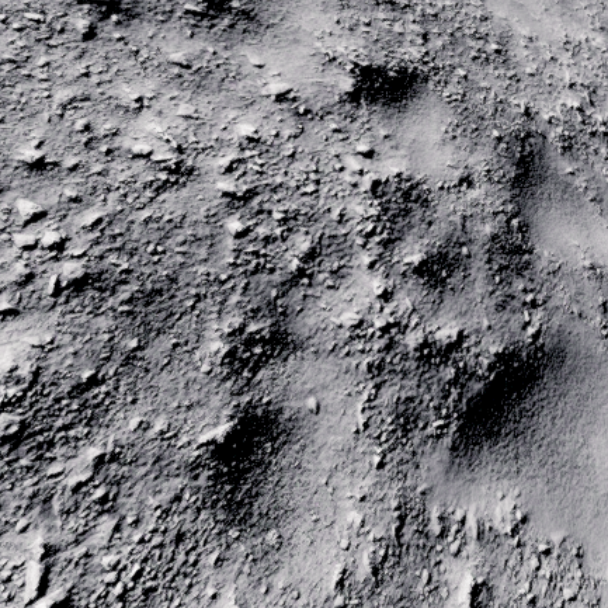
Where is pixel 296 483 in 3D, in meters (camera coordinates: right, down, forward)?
(-0.02, 0.67, 1.64)

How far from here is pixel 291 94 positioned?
2.41 m

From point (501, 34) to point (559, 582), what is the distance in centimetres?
388

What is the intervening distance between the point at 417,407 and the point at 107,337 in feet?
4.24

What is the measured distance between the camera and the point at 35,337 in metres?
1.52

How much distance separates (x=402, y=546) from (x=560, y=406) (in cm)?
124

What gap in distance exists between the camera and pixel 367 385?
1912 mm

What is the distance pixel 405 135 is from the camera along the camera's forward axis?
8.72ft

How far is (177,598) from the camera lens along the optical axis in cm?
137

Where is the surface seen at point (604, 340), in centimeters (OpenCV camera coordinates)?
(188, 23, 268)

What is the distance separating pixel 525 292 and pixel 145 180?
6.88 feet

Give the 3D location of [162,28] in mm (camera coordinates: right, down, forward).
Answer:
(-666, -1308, 2248)

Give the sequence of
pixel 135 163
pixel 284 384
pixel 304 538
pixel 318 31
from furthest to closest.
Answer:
pixel 318 31 > pixel 135 163 > pixel 284 384 > pixel 304 538

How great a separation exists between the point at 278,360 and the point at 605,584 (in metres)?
1.89

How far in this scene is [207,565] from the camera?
1432mm

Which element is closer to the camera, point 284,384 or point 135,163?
point 284,384

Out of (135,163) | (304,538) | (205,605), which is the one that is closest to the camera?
(205,605)

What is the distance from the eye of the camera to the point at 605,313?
2.79 m

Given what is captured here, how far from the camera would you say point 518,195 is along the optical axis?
9.49ft

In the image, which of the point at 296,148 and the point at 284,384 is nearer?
the point at 284,384

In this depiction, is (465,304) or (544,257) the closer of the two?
(465,304)

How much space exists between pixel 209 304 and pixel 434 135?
73.0 inches

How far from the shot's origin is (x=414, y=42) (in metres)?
3.07
